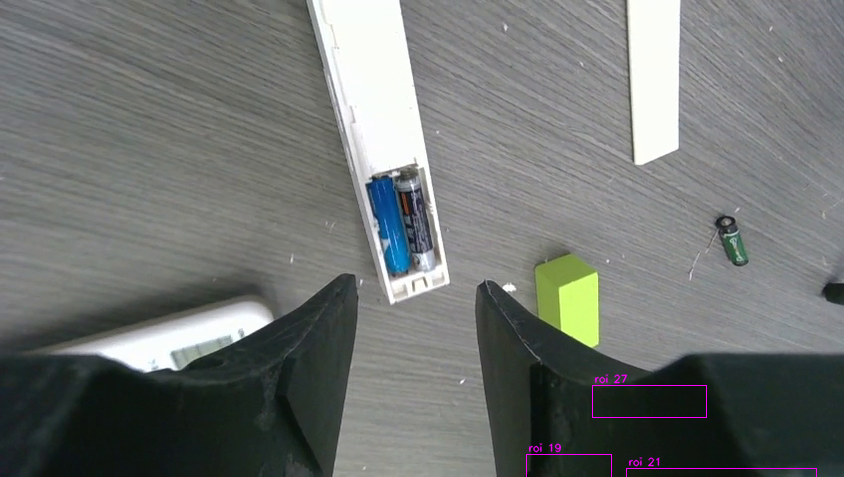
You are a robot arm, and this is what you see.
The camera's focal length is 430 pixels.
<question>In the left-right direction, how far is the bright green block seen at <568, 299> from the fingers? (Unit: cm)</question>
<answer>7.8cm right</answer>
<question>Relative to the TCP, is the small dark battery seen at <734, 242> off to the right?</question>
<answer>Yes</answer>
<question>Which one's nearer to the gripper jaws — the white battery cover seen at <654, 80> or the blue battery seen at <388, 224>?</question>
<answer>The blue battery</answer>
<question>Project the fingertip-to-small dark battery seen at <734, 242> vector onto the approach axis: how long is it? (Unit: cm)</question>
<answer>Approximately 9.6cm</answer>
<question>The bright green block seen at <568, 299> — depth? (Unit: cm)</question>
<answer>Approximately 22.5cm</answer>
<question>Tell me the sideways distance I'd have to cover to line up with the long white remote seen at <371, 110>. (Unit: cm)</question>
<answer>1.6cm left</answer>
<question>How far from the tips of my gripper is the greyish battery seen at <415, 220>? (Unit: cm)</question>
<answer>Approximately 4.0cm</answer>
